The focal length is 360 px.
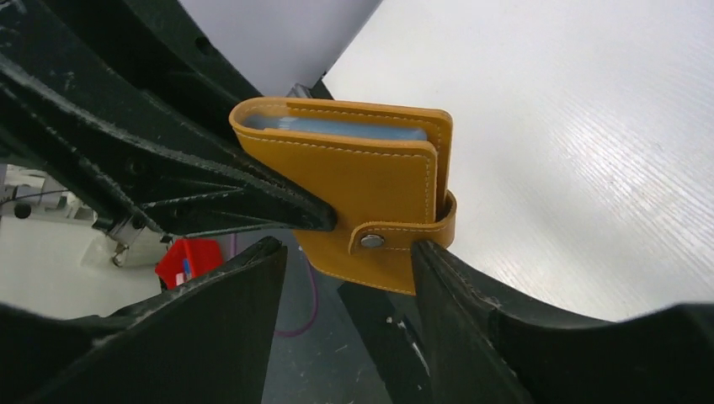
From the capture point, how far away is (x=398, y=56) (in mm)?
563

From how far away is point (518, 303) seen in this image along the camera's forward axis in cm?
7.9

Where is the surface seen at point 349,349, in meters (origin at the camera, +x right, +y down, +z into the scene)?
(-0.007, 0.212, 0.514)

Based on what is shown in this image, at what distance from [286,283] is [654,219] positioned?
20.04 inches

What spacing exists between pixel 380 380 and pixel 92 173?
0.436 m

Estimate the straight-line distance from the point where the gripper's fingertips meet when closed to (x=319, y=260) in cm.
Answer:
3.9

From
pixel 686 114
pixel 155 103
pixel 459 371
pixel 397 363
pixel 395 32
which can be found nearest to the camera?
pixel 459 371

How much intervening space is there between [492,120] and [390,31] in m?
0.251

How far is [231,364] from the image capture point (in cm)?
9.4

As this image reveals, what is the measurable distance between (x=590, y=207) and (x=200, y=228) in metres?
0.363

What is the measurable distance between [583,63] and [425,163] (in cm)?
38.5

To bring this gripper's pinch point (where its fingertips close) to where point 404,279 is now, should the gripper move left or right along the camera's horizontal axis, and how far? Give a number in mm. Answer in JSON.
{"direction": "right", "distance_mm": 25}

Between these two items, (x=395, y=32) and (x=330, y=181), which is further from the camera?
(x=395, y=32)

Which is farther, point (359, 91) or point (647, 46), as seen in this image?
point (359, 91)

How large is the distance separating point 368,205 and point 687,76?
0.377 meters

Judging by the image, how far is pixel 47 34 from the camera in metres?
0.105

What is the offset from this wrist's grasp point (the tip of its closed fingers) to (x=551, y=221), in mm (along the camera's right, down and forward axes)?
(211, 4, 231)

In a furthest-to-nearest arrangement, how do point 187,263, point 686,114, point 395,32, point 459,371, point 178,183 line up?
point 187,263, point 395,32, point 686,114, point 178,183, point 459,371

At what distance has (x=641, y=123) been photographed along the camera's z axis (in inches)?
13.58

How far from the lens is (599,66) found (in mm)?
377

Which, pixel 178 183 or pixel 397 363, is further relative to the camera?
pixel 397 363

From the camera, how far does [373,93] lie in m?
0.584

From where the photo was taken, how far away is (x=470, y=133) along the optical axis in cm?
46.0

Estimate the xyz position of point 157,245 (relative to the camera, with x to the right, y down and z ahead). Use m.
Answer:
(-1.405, 0.322, 2.586)

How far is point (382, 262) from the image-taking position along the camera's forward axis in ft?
0.520

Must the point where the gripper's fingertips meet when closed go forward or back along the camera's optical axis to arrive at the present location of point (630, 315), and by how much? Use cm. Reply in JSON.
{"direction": "forward", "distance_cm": 17.5}

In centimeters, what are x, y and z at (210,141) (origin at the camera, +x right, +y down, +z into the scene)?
(-5.2, -2.1, 13.0)
